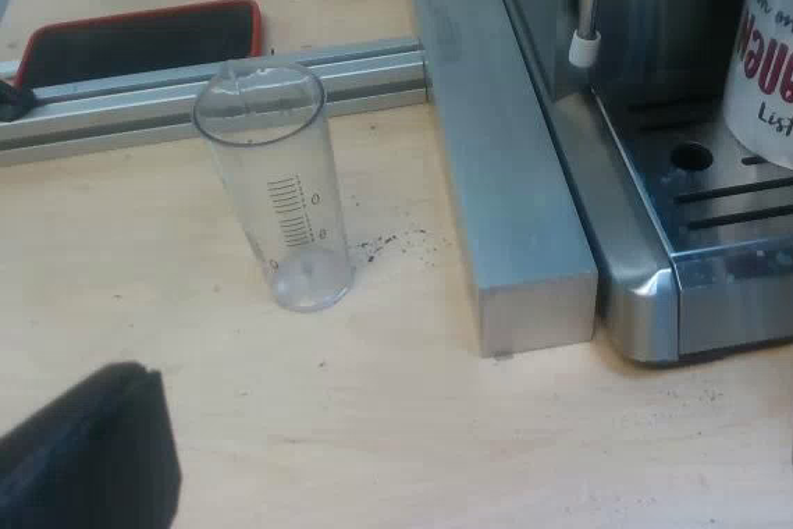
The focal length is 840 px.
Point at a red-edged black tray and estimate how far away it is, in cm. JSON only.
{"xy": [138, 42], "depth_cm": 52.8}
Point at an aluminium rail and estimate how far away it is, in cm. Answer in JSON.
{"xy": [132, 102], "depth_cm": 47.0}
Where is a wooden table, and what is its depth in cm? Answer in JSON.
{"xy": [374, 419], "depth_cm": 35.7}
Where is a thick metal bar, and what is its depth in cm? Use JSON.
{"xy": [486, 138], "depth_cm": 40.7}
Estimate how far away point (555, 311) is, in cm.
36.1
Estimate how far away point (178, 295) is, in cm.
40.8
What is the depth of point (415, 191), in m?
0.45
